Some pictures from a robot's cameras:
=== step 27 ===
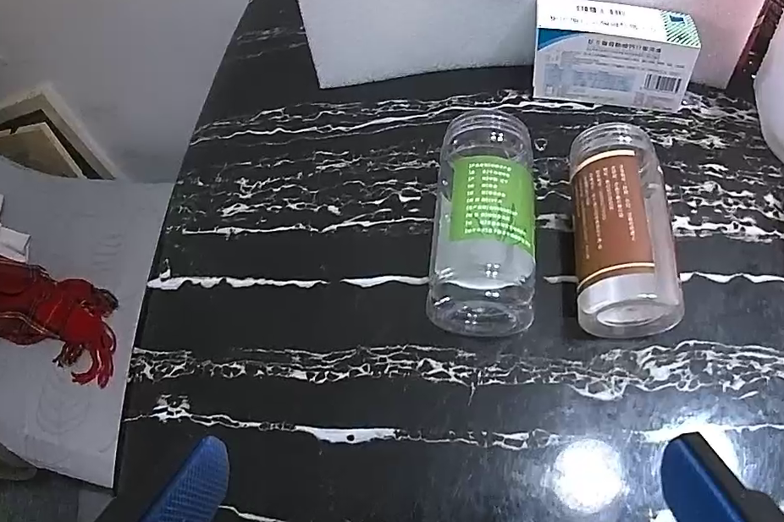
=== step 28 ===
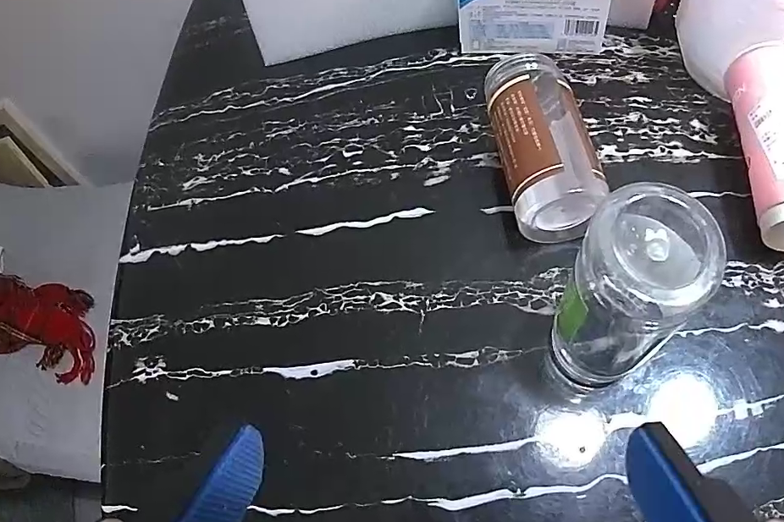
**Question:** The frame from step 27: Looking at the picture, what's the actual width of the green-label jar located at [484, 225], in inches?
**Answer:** 2.2 inches

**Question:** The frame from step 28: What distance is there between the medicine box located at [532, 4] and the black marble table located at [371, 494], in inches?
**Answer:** 14.5 inches

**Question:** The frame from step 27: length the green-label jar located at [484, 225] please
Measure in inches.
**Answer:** 5.5 inches

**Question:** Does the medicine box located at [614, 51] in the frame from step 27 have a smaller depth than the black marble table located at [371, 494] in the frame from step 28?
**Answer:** no

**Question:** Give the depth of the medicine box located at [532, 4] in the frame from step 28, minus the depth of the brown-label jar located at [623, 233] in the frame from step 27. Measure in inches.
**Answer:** 3.8 inches

